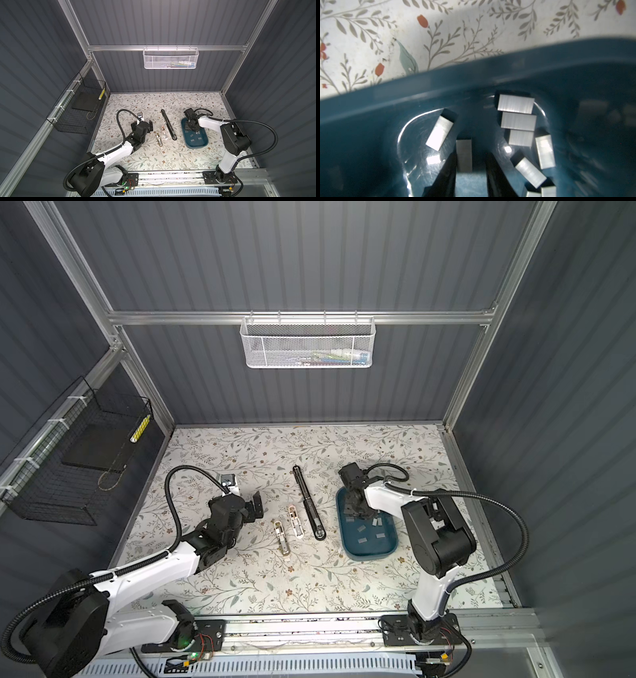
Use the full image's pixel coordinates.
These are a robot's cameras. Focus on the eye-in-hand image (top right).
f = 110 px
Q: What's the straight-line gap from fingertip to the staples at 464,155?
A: 0.7 centimeters
